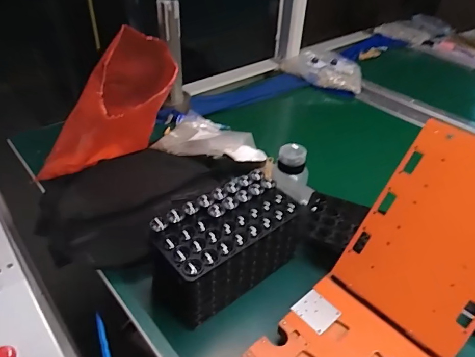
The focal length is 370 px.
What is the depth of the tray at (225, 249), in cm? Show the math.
Edge pixels: (154, 296), (296, 202)
Physical span ≈ 23.2 cm
Apparent span = √((296 − 154)² + (296 − 202)²) = 170 px
Distance = focal length × physical span / apparent span = 370 × 23.2 / 170 = 50.5 cm
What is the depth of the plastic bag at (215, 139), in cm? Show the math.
Edge pixels: (150, 145), (267, 157)
Physical span ≈ 24.1 cm
Apparent span = √((267 − 150)² + (157 − 145)²) = 118 px
Distance = focal length × physical span / apparent span = 370 × 24.1 / 118 = 75.6 cm
